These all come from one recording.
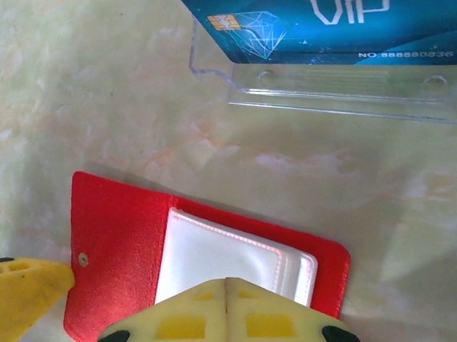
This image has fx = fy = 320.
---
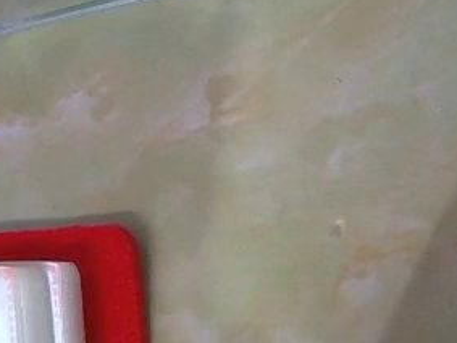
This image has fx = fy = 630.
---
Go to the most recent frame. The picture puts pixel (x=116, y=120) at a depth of 13cm.
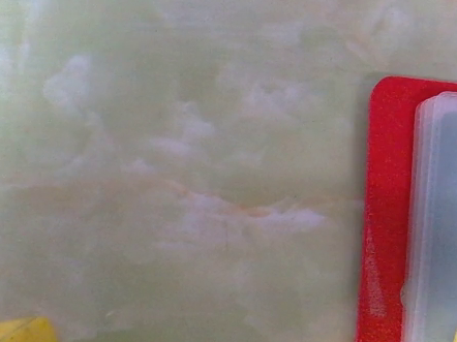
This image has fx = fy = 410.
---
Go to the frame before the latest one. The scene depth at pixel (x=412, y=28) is 9cm.
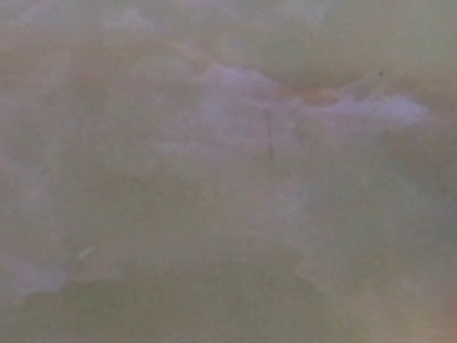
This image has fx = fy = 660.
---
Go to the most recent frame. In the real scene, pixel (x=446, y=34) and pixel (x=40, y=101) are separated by 6cm, point to point.
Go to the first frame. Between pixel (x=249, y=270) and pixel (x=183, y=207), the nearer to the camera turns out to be pixel (x=249, y=270).
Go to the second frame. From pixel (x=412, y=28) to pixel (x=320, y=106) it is 2cm.
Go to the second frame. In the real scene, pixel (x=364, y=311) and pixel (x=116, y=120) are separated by 6cm, point to point.
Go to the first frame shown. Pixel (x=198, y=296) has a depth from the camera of 8cm.
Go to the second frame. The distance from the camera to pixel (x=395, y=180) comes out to 9cm.
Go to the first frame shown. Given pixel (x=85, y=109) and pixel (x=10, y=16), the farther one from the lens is pixel (x=10, y=16).
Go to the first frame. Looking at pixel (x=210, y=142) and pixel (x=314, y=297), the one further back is pixel (x=210, y=142).
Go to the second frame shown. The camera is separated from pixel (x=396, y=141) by 9cm.
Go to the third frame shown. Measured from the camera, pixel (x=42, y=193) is 10cm away.
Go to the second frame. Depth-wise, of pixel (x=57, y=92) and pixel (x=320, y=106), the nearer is pixel (x=320, y=106).
